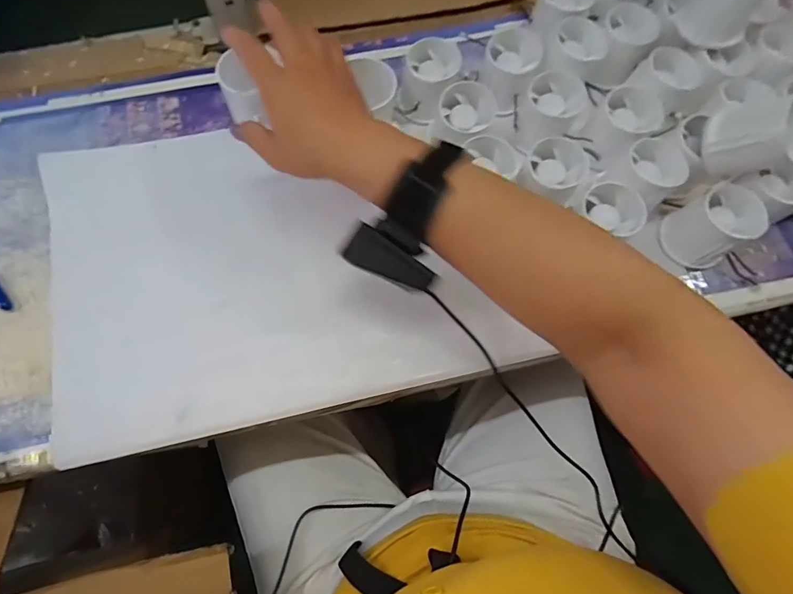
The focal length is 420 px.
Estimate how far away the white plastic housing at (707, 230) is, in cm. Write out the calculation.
Edge pixels: (666, 253), (759, 198)
Physical size ~ 9.4 cm
Apparent size = sqrt((759 - 666)**2 + (253 - 198)**2) = 108 px
Depth = focal length * physical size / apparent size = 420 * 9.4 / 108 = 36.6 cm
